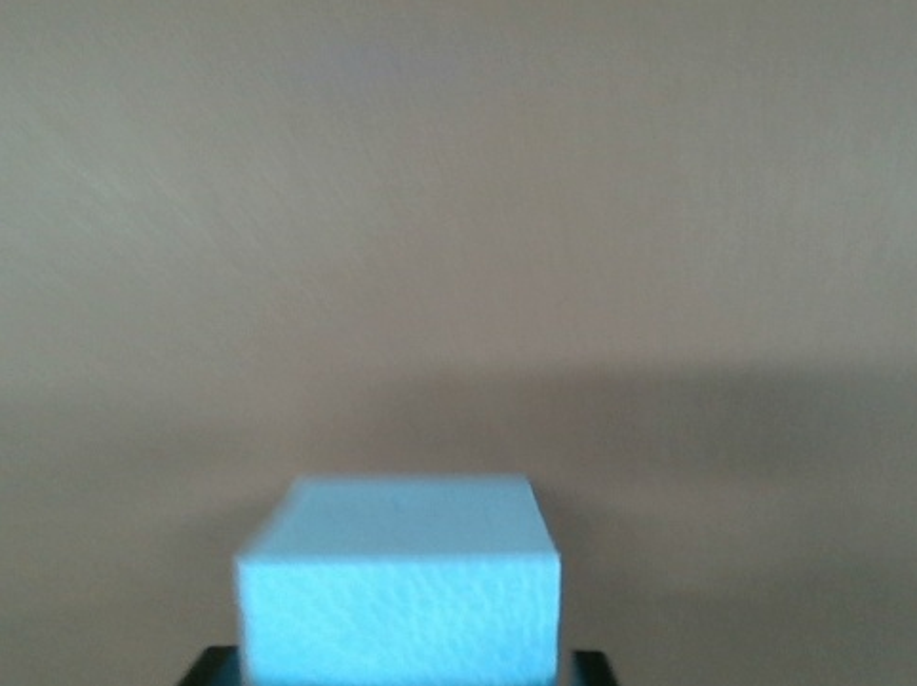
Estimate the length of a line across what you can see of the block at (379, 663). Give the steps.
Actual size ≈ 5.7 cm
Edge pixels: (245, 666), (557, 661)
Size in the image = √((557 - 245)² + (666 - 661)²) = 312 px
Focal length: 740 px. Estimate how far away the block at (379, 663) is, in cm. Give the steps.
Depth = focal length · actual size / size in the image = 740 · 5.7 / 312 = 13.5 cm
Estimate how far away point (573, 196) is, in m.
0.187
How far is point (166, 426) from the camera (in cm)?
19.4
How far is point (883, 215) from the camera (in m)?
0.189
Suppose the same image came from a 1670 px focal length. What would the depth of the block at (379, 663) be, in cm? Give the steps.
Depth = focal length · actual size / size in the image = 1670 · 5.7 / 312 = 30.5 cm
